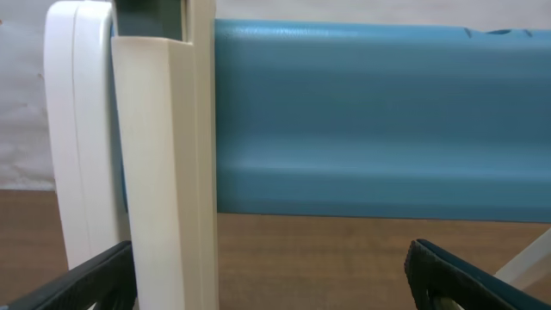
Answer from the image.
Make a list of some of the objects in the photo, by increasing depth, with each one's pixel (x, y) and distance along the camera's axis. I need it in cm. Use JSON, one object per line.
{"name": "white plastic part", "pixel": [83, 120], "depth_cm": 9.8}
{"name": "blue plastic panel", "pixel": [313, 119], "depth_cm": 10.4}
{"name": "white plastic part", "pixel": [533, 263], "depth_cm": 20.6}

